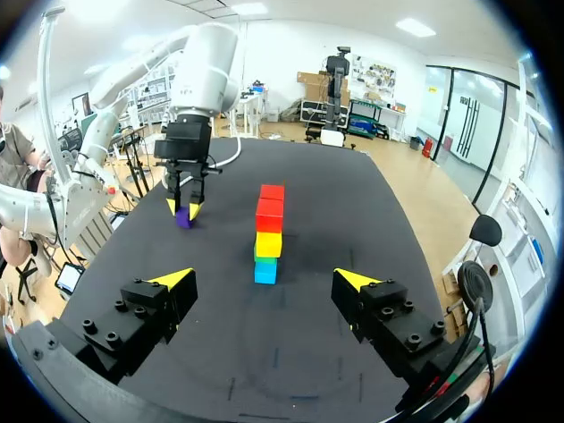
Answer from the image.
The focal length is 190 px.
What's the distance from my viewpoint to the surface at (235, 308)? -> 23 centimetres
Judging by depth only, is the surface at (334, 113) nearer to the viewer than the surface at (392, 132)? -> yes
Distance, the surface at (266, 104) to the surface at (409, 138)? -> 349 centimetres
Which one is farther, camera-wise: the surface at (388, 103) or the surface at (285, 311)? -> the surface at (388, 103)
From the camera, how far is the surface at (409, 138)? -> 358 centimetres
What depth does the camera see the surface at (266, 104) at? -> 354 centimetres
